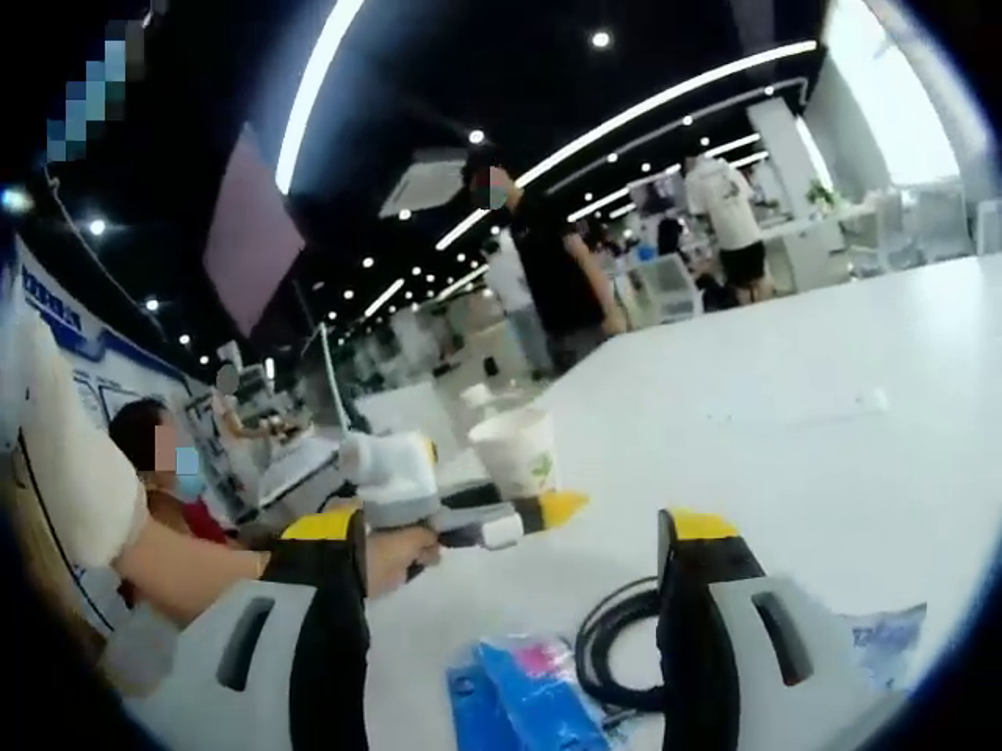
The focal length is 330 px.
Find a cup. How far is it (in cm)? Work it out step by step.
Position in the image: (512, 441)
Edge pixels: (485, 466), (553, 443)
Span in pixels = √((553 − 485)² + (466 − 443)²) = 72 px
Physical span ≈ 5.9 cm
Distance = focal length × physical span ÷ span in pixels = 330 × 5.9 ÷ 72 = 27.0 cm
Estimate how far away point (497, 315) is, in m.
4.731
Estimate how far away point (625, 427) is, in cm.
49.4
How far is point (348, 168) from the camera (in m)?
2.409
